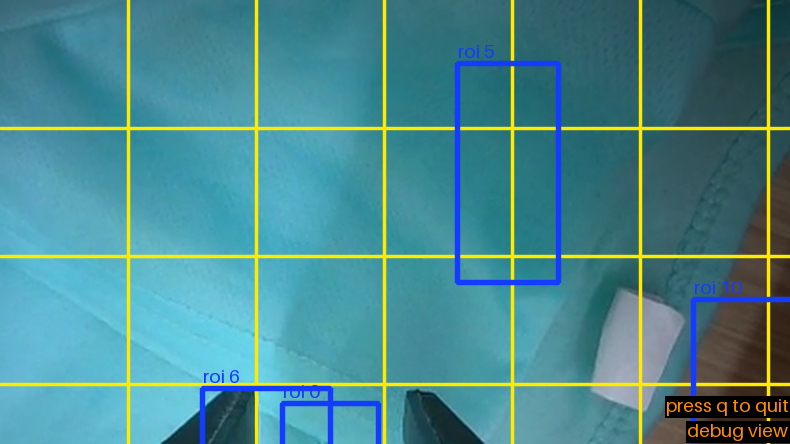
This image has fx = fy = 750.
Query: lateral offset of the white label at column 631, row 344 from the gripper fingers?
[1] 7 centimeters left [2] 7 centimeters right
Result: 2
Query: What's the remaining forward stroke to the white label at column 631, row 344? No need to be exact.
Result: 2 centimeters.
